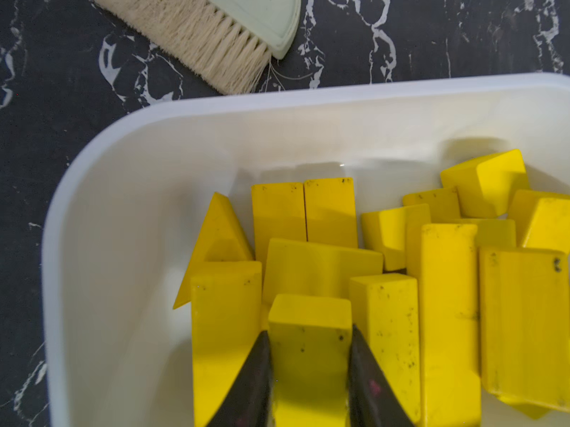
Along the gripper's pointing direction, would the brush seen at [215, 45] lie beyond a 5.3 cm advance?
Yes.
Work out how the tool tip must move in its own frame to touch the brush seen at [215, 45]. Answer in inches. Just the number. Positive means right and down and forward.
(-2.2, -4.1, 4.3)
